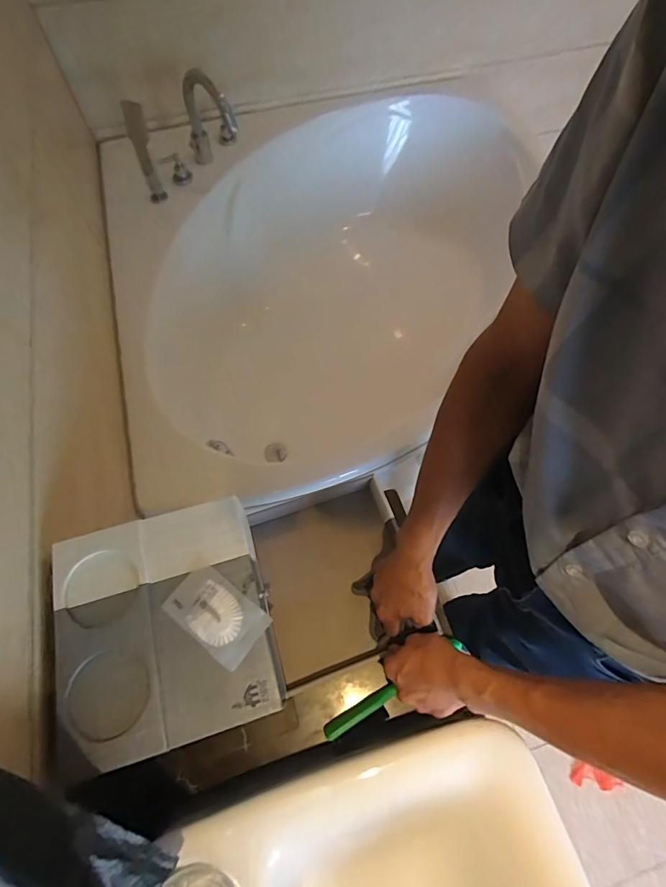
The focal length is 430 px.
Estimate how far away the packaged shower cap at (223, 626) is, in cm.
49.1
